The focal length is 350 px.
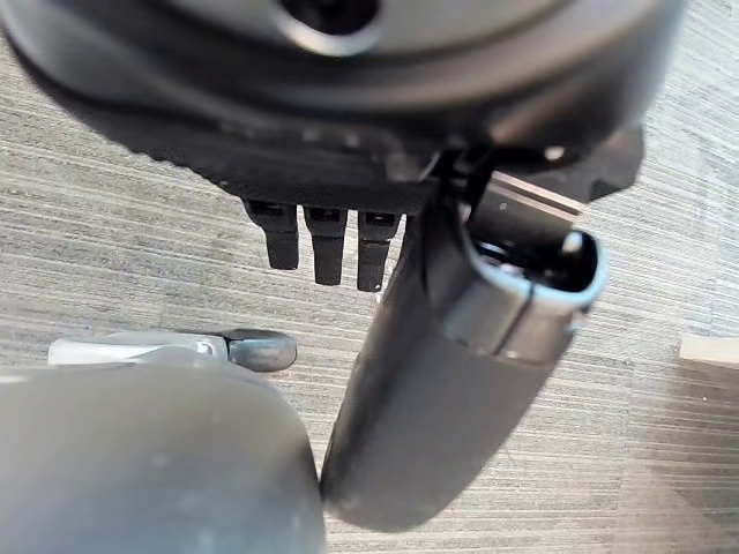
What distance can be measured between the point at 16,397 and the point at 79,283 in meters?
0.62

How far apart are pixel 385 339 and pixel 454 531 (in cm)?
78.3

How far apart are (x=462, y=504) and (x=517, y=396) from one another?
2.491ft

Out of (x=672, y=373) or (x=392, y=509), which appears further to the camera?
(x=672, y=373)

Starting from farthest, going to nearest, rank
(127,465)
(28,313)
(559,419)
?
(559,419) > (28,313) > (127,465)

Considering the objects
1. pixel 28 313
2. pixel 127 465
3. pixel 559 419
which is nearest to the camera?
pixel 127 465

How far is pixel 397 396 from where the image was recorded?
72mm

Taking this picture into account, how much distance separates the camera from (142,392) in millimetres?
121

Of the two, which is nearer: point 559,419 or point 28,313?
point 28,313

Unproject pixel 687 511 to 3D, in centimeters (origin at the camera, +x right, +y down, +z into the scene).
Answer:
(73.3, 53.9, 83.8)

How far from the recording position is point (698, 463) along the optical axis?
33.56 inches

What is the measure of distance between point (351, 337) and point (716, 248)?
3.193 feet

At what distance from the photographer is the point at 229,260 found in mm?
614

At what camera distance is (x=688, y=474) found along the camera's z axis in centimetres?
84.3

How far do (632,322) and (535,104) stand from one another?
3.149 feet

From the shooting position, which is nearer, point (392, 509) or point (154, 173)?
point (392, 509)

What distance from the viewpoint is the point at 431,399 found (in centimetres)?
6.9

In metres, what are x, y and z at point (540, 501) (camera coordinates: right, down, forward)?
(0.327, 0.446, 0.739)

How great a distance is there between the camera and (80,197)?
0.56 meters

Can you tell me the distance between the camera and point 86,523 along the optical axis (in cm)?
7.3

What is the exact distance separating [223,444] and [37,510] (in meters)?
0.05

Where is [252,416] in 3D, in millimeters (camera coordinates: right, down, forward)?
(-64, 61, 169)

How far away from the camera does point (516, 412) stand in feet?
0.24
